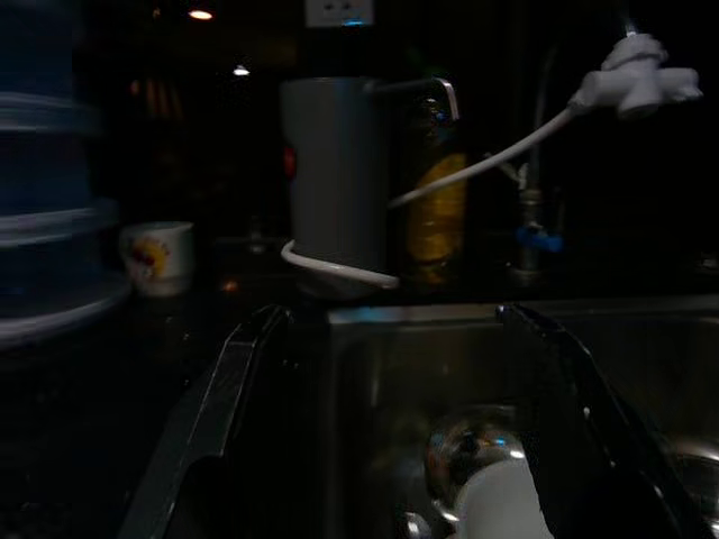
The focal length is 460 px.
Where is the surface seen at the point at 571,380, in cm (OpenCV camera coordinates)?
(3.3, 1.9, 7.4)

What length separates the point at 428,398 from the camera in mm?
515

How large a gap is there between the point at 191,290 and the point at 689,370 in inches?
23.40

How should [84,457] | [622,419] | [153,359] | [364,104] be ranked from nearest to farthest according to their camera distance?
[622,419] → [84,457] → [153,359] → [364,104]

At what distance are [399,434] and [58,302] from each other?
385 millimetres

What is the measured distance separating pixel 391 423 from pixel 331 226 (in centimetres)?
22.5

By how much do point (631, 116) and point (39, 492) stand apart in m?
0.477

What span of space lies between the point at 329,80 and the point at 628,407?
454 millimetres

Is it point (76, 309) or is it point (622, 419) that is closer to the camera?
point (622, 419)

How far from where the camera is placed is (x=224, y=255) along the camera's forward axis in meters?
0.610

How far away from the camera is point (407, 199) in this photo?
1.799ft

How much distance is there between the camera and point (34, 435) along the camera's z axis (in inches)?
11.05

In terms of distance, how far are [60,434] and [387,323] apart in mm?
324

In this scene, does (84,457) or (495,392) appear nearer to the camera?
(84,457)

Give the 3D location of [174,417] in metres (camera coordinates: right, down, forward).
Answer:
(-0.029, 0.023, 0.069)

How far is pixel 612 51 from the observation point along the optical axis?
38.7 centimetres

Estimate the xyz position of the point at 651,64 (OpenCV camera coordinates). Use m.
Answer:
(0.232, -0.161, 0.371)

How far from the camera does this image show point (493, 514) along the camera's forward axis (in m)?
0.358

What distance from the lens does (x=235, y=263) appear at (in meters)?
0.613

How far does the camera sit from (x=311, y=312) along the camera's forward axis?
0.494 m

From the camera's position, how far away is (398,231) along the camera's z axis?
580 mm

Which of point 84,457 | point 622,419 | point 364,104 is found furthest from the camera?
point 364,104

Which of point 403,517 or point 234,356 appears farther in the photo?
point 403,517
